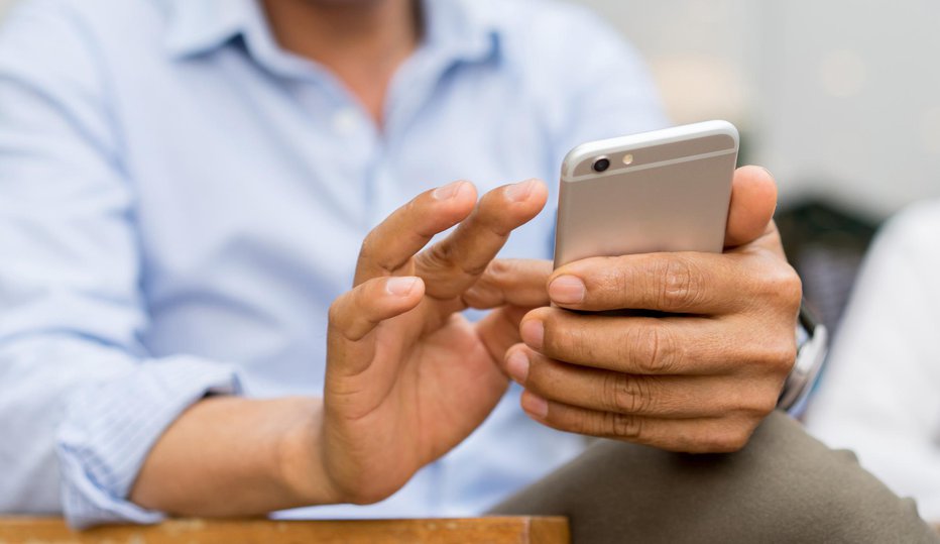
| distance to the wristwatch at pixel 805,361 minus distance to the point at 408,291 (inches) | 3.1 |
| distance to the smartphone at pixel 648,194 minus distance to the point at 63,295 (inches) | -5.8 |
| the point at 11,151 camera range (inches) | 26.5 |
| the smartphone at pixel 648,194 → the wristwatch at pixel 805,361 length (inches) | 4.6 |
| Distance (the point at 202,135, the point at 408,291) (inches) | 11.4 |
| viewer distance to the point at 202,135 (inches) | 28.7 |
